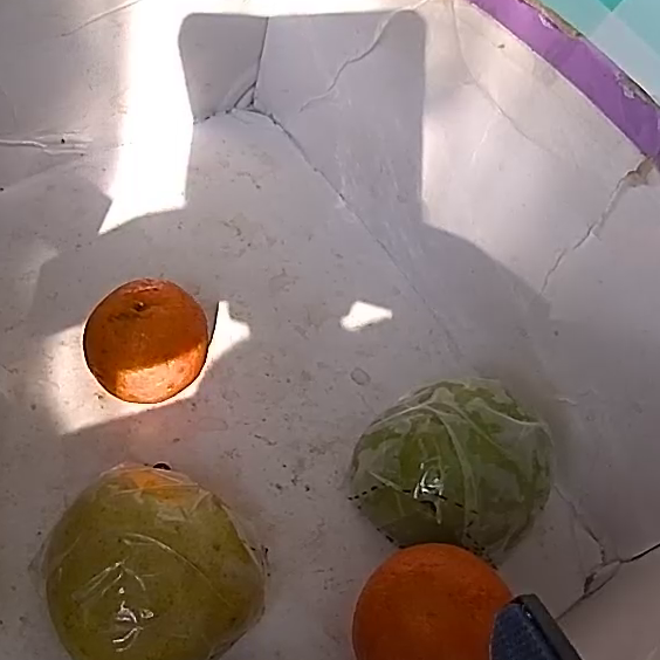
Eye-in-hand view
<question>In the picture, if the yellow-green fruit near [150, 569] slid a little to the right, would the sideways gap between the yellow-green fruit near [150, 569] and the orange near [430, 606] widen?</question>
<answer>No</answer>
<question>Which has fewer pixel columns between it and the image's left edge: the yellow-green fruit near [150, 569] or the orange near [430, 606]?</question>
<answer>The yellow-green fruit</answer>
